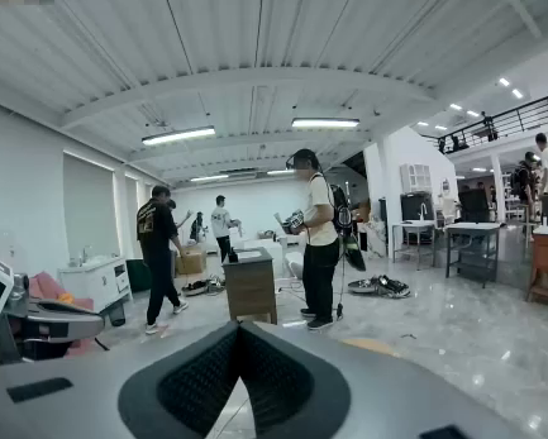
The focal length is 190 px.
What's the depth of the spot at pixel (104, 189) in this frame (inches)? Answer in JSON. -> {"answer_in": 108.7}
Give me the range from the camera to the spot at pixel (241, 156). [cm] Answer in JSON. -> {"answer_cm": 478.4}
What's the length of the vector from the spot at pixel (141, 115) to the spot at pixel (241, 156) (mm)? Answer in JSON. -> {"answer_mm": 2767}
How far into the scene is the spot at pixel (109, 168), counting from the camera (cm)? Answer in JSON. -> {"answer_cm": 286.8}
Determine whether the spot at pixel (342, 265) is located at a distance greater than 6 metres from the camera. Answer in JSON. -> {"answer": false}
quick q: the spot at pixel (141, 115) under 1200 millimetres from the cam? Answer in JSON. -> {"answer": false}
